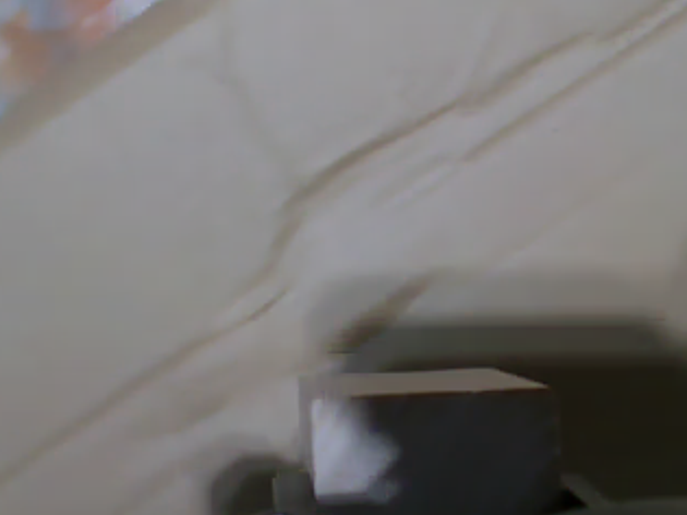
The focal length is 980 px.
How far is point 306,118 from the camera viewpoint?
305 mm

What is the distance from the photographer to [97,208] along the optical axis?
30.2 cm

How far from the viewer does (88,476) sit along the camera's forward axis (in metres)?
0.305

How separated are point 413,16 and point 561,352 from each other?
113 mm

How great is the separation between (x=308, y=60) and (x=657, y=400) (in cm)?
15.0

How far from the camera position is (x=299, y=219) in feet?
1.003

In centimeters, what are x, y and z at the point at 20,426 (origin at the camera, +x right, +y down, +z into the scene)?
(-10.2, 5.3, 30.3)

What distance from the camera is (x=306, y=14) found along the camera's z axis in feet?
0.997

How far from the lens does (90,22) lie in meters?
0.307

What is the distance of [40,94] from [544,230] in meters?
0.162

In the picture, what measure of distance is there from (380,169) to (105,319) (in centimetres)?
9.8

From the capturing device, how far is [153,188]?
0.303 meters

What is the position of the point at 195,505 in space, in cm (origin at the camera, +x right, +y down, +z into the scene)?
(-4.7, 7.8, 30.7)

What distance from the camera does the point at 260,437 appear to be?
308mm

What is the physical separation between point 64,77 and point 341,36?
88mm

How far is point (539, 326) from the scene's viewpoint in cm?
31.0

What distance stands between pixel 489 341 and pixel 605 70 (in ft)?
0.294

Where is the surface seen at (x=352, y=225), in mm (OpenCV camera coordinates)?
(3, -10, 307)
